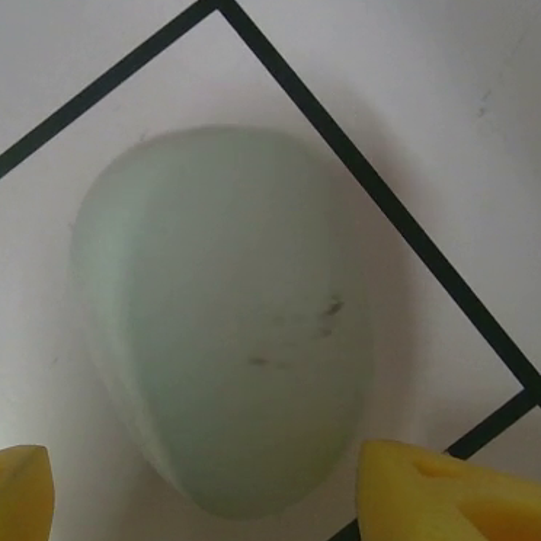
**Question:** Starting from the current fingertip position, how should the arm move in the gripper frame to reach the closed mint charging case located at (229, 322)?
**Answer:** Should be 0.5 cm to the right, 1.5 cm up and 2.3 cm forward.

